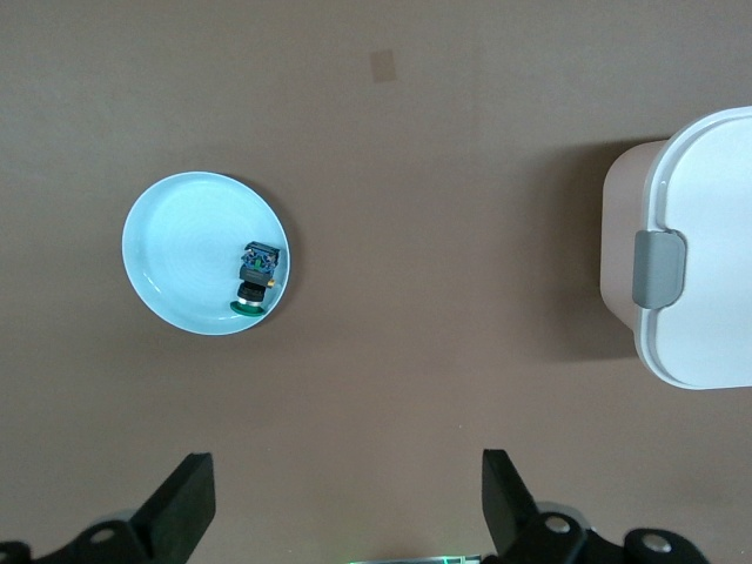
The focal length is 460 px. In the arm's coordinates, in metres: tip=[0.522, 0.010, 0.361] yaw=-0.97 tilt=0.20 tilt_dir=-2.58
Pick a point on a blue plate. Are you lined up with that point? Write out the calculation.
Blue plate: pixel (189, 228)
Spot straight below the gripper: (372, 248)
Gap right in the image: about -0.204 m
Gap up in the image: about 0.027 m
Image right, in the arm's axes = (cos(yaw), sin(yaw)) = (cos(-0.97), sin(-0.97)) = (0.565, -0.825)
Image up, in the arm's axes = (-sin(yaw), cos(yaw)) = (0.825, 0.565)
Move = gap right * image right + gap up * image up = -0.204 * (0.565, -0.825) + 0.027 * (0.825, 0.565) = (-0.093, 0.184) m
Goal = tip + move = (0.522, 0.010) + (-0.093, 0.184) = (0.429, 0.194) m
Length of the move = sqrt((-0.093)^2 + 0.184^2) = 0.206 m
Lined up (within 0.02 m)? 0.206 >= 0.02, so no
